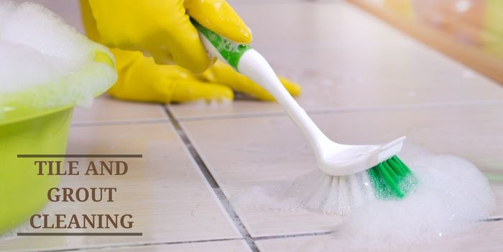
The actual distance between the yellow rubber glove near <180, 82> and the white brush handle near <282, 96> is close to 12.0 in.
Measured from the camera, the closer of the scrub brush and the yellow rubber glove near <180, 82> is the scrub brush.
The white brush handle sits 34.3 in from the camera.
